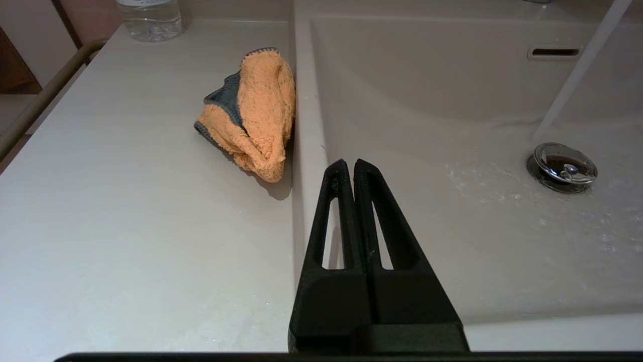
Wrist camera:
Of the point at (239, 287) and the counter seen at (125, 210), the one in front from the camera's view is the point at (239, 287).
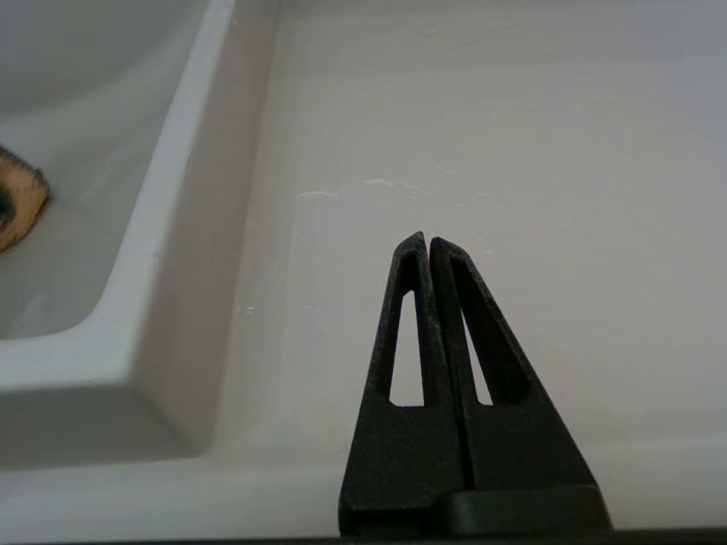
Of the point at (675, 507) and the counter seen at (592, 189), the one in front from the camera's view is the point at (675, 507).
